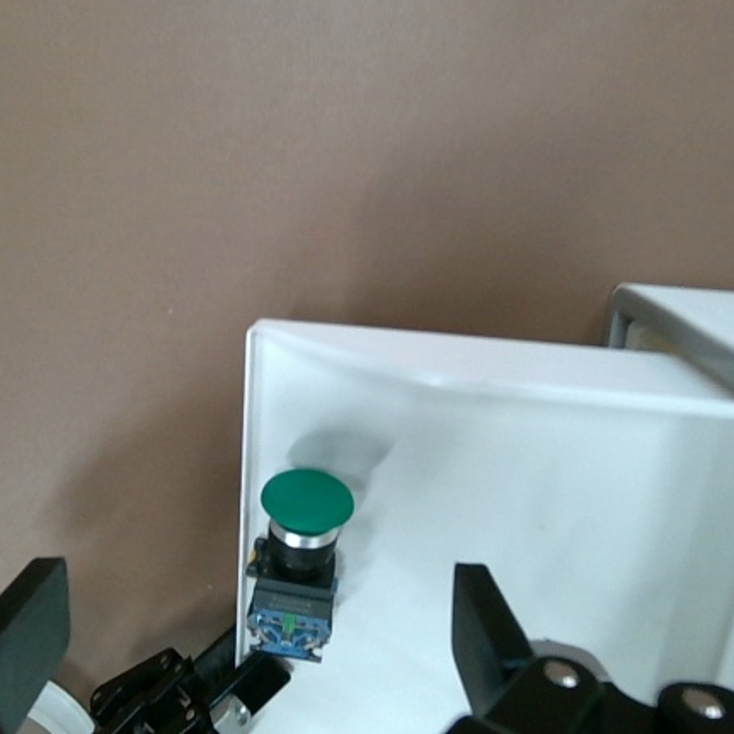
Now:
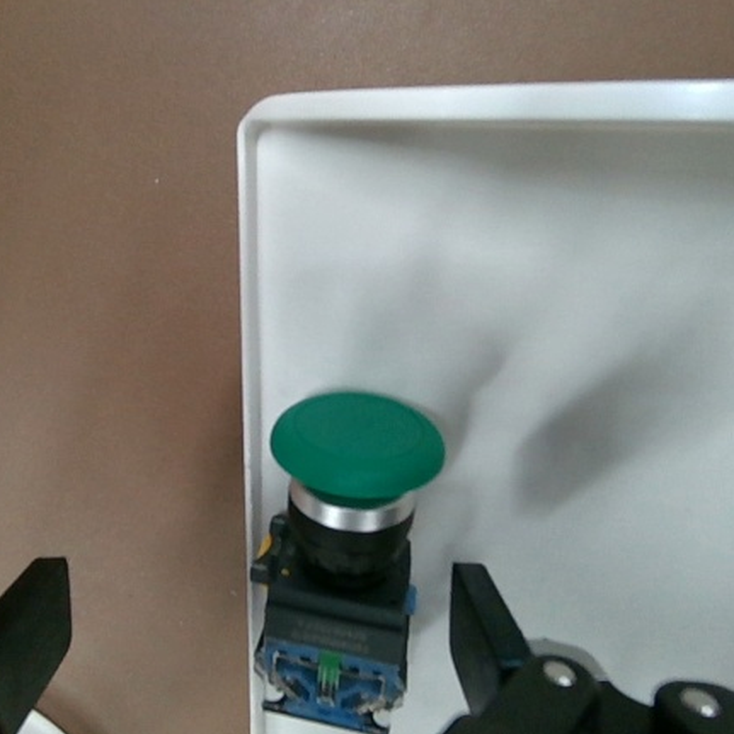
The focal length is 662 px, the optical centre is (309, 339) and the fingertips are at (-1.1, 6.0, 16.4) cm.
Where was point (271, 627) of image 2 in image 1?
[257, 601]
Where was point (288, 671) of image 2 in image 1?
[265, 627]
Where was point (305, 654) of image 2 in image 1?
[276, 616]
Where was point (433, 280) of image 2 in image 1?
[354, 416]
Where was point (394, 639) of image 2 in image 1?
[325, 606]
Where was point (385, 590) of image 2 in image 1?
[321, 579]
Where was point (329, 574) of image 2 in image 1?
[291, 571]
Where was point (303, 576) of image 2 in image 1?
[275, 572]
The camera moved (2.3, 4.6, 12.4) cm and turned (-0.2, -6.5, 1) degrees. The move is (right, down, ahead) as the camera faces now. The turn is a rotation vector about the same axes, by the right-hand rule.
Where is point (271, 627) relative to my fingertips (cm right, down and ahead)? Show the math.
In image 1: (257, 601)
Lens distortion: small
With the camera's turn undone = (257, 601) rotated by (0.2, 6.5, -1) degrees = (337, 598)
Shift in x = 337 − 271 = 66 px
Pixels from centre = 337 − 309 = 28 px
Depth = (focal length × move right − pixels from centre × move ahead) ÷ shift = (662 × 2.3 − 28 × 12.4) ÷ 66 = (1522.6 − 347.2) ÷ 66 = 1175.4 ÷ 66 = 17.8 cm
Right of the camera = (x − centre x) × depth ÷ focal length = (271 − 309) × 17.8 ÷ 662 = -1.0 cm
Down from the camera = (y − centre y) × depth ÷ focal length = (627 − 339) × 17.8 ÷ 662 = 7.7 cm
From the fingertips = (right, down, depth) − fingertips = (-1.0, 7.7, 17.8) − (-1.1, 6.0, 16.4) = (0.1, 1.7, 1.4) cm
Between the fingers? no
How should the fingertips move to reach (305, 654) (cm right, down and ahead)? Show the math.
In image 1: (276, 616)
Lens distortion: small
With the camera's turn undone = (276, 616) rotated by (0.2, 6.5, -1) degrees = (356, 613)
Shift in x = 356 − 305 = 51 px
Pixels from centre = 356 − 309 = 47 px
Depth = (focal length × move right − pixels from centre × move ahead) ÷ shift = (662 × 2.3 − 47 × 12.4) ÷ 51 = (1522.6 − 582.8) ÷ 51 = 939.8 ÷ 51 = 18.4 cm
Right of the camera = (x − centre x) × depth ÷ focal length = (305 − 309) × 18.4 ÷ 662 = -0.1 cm
Down from the camera = (y − centre y) × depth ÷ focal length = (654 − 339) × 18.4 ÷ 662 = 8.8 cm
From the fingertips = (right, down, depth) − fingertips = (-0.1, 8.8, 18.4) − (-1.1, 6.0, 16.4) = (1.0, 2.8, 2.0) cm
Between the fingers? no
